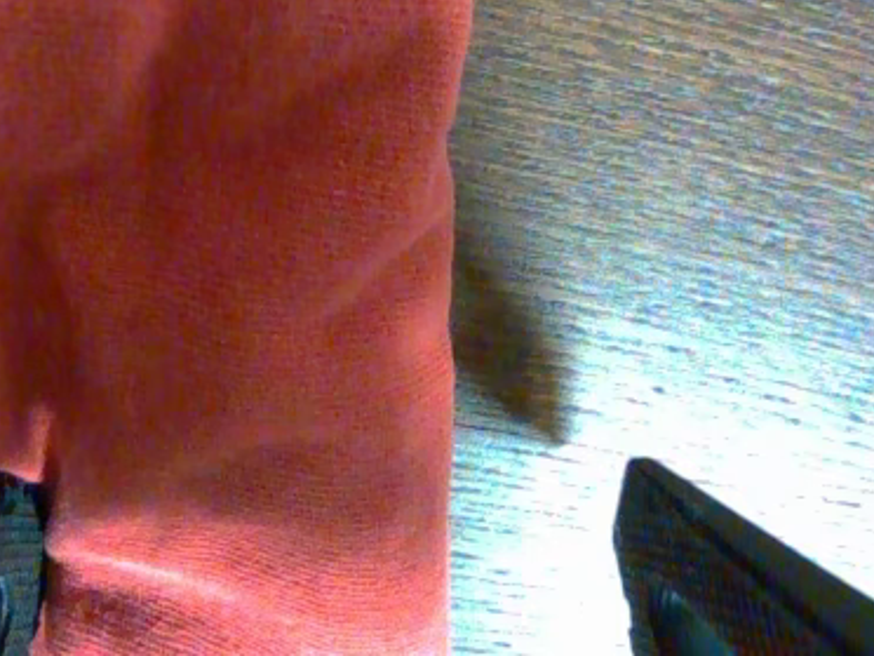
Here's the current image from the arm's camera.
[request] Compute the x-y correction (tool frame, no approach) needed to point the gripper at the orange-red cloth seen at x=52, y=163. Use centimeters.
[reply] Left by 2.8 cm; up by 4.4 cm.
